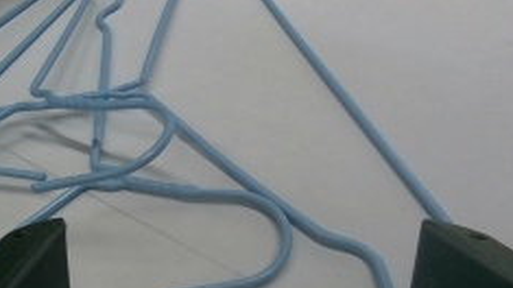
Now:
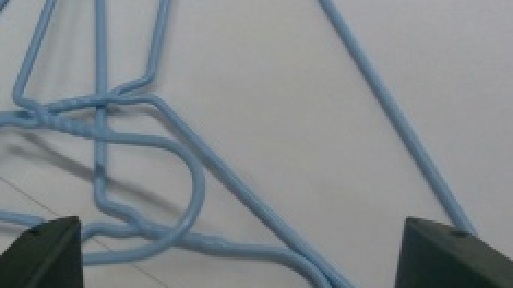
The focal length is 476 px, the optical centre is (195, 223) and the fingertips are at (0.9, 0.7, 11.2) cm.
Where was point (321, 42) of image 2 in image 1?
[286, 56]
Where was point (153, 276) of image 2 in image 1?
[134, 217]
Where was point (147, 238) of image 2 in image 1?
[131, 191]
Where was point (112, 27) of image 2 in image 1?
[116, 52]
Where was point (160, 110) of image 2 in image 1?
[149, 102]
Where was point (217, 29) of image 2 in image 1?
[201, 50]
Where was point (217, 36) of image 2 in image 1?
[200, 54]
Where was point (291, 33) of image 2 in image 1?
[261, 51]
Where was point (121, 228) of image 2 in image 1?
[110, 182]
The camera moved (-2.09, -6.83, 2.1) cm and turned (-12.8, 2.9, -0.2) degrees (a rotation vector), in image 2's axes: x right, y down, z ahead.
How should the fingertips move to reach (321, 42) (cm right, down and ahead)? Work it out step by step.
Same point in image 1: (286, 56)
Lens distortion: small
Without the rotation = (286, 56) rotated by (12.8, -2.9, 0.2) degrees = (271, -73)
Disparity in y = -73 - 42 = -115 px
Pixels from centre = -73 - 223 = -296 px
Depth = (focal length * move down - pixels from centre * move ahead) / disparity = (476 * (-6.83) - (-296) * 2.1) / (-115) = (-3251.08 - (-621.6)) / (-115) = -2629.48 / (-115) = 22.9 cm
Right of the camera = (x - centre x) * depth / focal length = (321 - 195) * 22.9 / 476 = 6.1 cm
Down from the camera = (y - centre y) * depth / focal length = (42 - 223) * 22.9 / 476 = -8.7 cm
Offset = (right, down, depth) - fingertips = (6.1, -8.7, 22.9) - (0.9, 0.7, 11.2) = (5.2, -9.4, 11.7) cm
Between the fingers? no
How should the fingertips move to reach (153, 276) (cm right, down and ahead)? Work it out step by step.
Same point in image 1: (134, 217)
Lens distortion: small
Without the rotation = (134, 217) rotated by (12.8, -2.9, 0.2) degrees = (107, 108)
Disparity in y = 108 - 276 = -168 px
Pixels from centre = 108 - 223 = -115 px
Depth = (focal length * move down - pixels from centre * move ahead) / disparity = (476 * (-6.83) - (-115) * 2.1) / (-168) = (-3251.08 - (-241.5)) / (-168) = -3009.58 / (-168) = 17.9 cm
Right of the camera = (x - centre x) * depth / focal length = (153 - 195) * 17.9 / 476 = -1.6 cm
Down from the camera = (y - centre y) * depth / focal length = (276 - 223) * 17.9 / 476 = 2.0 cm
Offset = (right, down, depth) - fingertips = (-1.6, 2.0, 17.9) - (0.9, 0.7, 11.2) = (-2.5, 1.3, 6.7) cm
Between the fingers? no
